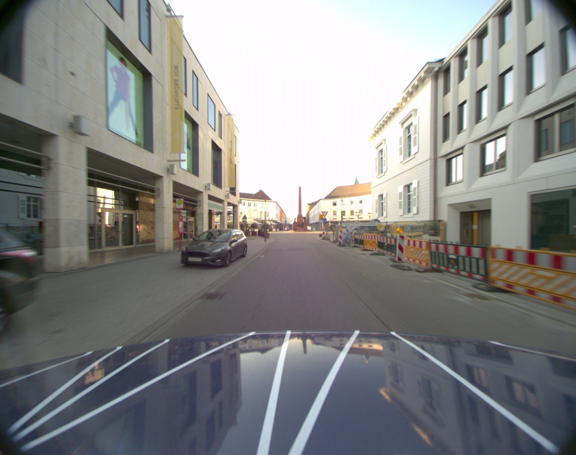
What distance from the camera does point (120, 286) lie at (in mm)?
5574

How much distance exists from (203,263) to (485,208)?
15.2 m

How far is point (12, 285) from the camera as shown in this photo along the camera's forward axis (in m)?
2.74

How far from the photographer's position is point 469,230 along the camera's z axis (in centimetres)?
1354

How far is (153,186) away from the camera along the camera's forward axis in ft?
42.9

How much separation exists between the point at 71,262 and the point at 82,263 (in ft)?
1.21

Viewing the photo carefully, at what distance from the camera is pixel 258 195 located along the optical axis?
7588 centimetres

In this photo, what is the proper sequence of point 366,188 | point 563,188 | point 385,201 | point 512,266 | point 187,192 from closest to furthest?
point 512,266 < point 563,188 < point 187,192 < point 385,201 < point 366,188

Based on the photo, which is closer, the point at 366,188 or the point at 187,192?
the point at 187,192

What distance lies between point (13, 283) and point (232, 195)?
854 inches

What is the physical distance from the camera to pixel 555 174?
8140 millimetres

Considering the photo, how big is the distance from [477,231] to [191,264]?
17.1 metres

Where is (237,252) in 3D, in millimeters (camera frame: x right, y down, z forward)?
(-2347, 1049, 9125)

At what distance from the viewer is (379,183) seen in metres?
24.0

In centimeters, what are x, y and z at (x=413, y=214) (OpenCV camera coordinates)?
(1047, -131, 1703)

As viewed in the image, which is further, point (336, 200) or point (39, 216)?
point (336, 200)

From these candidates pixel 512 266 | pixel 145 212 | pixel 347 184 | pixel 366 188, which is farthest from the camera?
pixel 347 184

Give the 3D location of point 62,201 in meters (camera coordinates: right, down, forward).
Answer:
(-7.11, -0.87, 6.35)

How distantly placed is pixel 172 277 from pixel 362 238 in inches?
450

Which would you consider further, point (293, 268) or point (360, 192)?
point (360, 192)

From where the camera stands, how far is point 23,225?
76.3 feet

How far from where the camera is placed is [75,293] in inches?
196

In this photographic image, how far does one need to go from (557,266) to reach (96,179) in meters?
17.5
